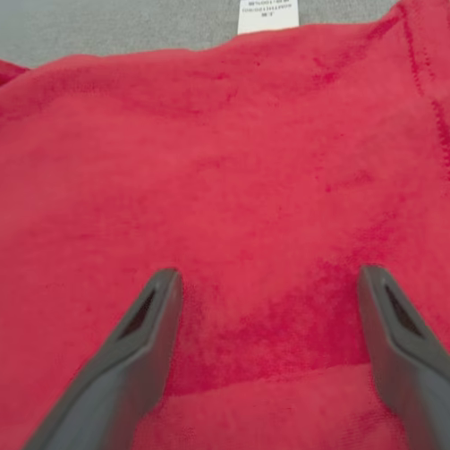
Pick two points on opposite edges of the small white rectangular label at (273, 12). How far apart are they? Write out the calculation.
Real size ~ 2.6 cm
Opposite edges: (238, 17), (297, 9)
Size in pixels = sqrt((297 - 238)**2 + (17 - 9)**2) = 60 px
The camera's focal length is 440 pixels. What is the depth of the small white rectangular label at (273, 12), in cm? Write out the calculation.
Depth = focal length * real size / size in pixels = 440 * 2.6 / 60 = 19.1 cm
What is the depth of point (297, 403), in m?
0.09
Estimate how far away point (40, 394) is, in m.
0.11
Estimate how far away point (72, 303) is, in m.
0.12
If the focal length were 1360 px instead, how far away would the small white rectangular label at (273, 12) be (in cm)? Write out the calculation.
Depth = focal length * real size / size in pixels = 1360 * 2.6 / 60 = 58.9 cm
